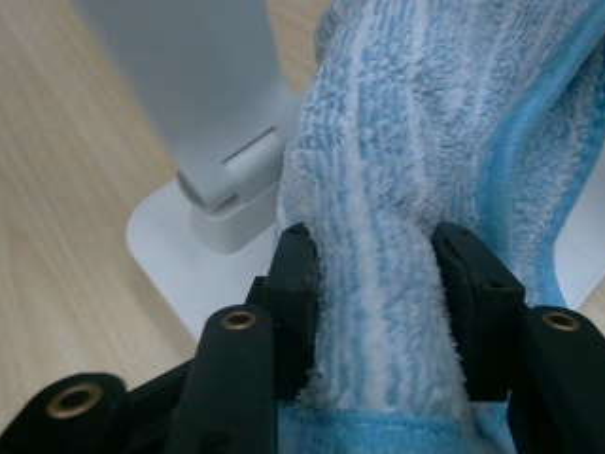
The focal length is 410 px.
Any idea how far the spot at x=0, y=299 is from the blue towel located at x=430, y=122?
approx 0.154 m
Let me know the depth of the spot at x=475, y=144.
Around 0.091 m.
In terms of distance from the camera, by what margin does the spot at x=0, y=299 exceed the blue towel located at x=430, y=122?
It's 0.062 m deeper.
